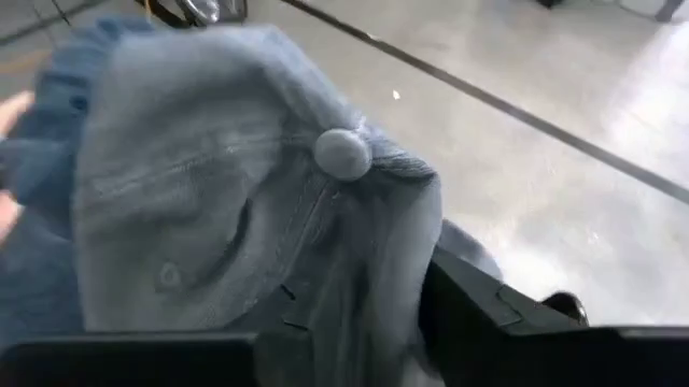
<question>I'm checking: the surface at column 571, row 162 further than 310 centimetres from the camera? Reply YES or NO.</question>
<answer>NO.</answer>
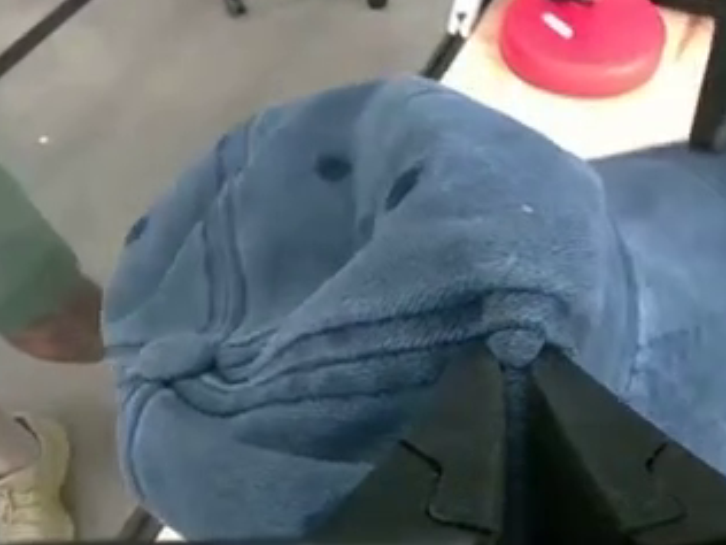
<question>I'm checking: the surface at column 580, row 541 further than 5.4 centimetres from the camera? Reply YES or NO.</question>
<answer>YES.</answer>
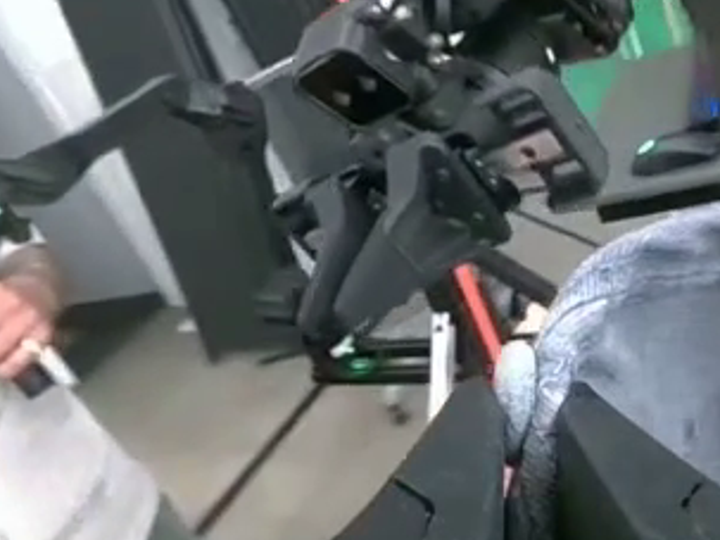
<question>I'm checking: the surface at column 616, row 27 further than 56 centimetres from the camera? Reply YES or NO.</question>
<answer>NO.</answer>
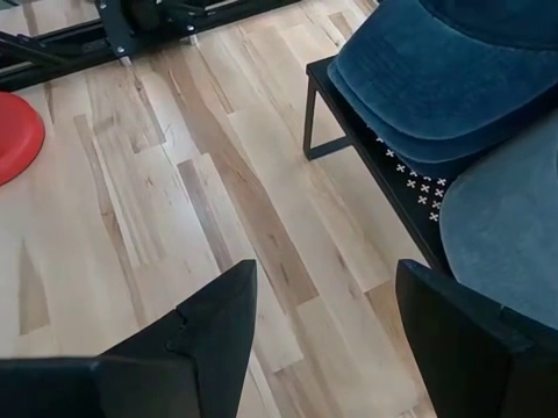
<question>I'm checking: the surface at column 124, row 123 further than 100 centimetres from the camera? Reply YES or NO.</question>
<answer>NO.</answer>
